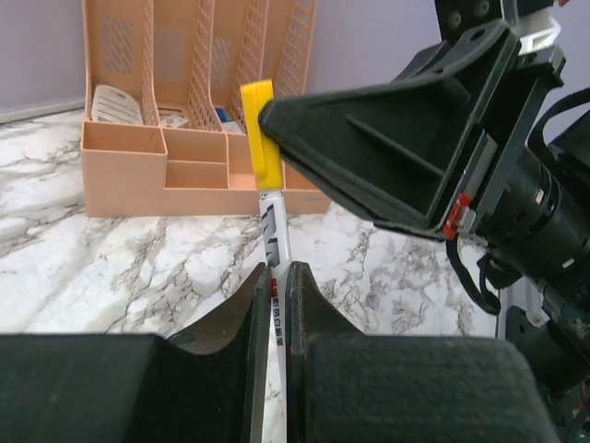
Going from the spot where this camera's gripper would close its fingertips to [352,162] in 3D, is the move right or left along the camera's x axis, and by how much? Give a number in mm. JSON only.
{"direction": "right", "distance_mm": 29}

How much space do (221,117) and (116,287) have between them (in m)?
0.395

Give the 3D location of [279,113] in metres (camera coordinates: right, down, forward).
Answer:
(-0.007, -0.041, 0.133)

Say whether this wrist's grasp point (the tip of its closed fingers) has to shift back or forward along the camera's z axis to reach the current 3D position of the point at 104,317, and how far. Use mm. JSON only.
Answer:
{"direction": "forward", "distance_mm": 175}

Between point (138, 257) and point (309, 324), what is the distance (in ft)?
1.149

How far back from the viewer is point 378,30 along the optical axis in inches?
23.65

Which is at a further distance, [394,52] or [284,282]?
[394,52]

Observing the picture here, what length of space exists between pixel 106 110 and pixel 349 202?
51.8cm

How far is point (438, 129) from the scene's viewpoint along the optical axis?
0.164 meters

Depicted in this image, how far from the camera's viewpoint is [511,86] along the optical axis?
0.163m

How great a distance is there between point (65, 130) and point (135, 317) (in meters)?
0.355

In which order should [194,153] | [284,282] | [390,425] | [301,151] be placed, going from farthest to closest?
[194,153] → [301,151] → [284,282] → [390,425]

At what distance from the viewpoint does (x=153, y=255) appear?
0.397m

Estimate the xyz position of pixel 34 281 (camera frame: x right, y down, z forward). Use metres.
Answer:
(-0.244, 0.051, 0.330)

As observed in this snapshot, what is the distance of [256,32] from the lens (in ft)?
1.906

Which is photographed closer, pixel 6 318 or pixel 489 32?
pixel 489 32

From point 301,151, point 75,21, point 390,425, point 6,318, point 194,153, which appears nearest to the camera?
point 390,425

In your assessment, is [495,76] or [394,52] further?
[394,52]

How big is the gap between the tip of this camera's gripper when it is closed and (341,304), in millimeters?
288

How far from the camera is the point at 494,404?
0.098ft

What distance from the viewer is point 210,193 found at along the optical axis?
0.451 metres

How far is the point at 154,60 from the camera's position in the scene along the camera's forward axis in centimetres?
61.5

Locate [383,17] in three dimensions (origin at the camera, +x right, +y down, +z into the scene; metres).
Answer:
(0.141, -0.342, 0.588)

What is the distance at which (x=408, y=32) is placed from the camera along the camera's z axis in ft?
1.905

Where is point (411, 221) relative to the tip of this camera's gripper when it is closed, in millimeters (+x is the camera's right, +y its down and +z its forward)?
(54, -20, 1)

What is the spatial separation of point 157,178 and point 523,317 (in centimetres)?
50.7

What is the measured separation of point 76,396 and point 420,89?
0.162 m
